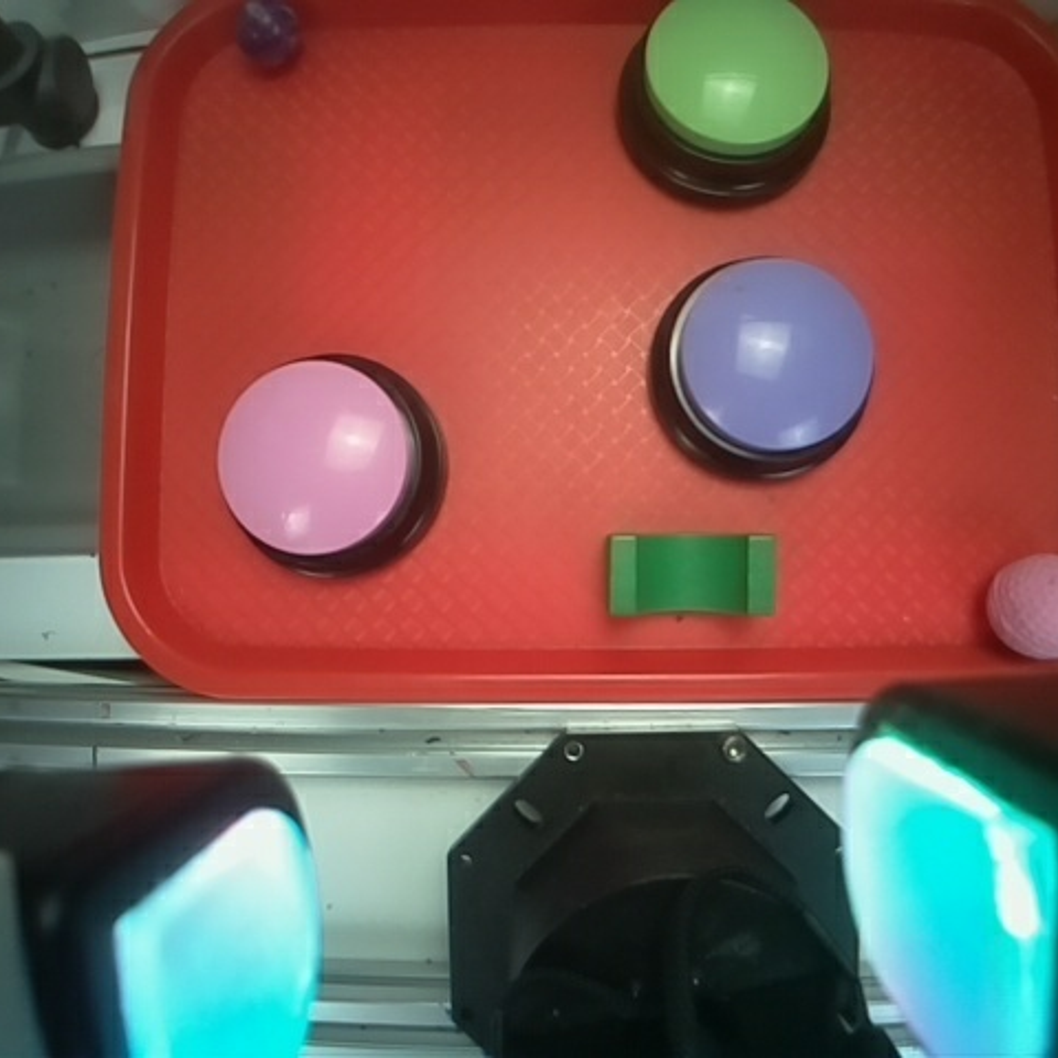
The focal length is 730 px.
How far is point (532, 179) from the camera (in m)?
0.299
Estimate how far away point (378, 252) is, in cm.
29.8
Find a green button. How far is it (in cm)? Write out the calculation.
Location: (735, 67)
Opposite edges: (646, 78), (827, 78)
Size in pixels = 827 - 646 = 181 px
Actual size ≈ 6.9 cm
Distance = focal length · actual size / size in pixels = 730 · 6.9 / 181 = 27.8 cm
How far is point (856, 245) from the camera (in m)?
0.299
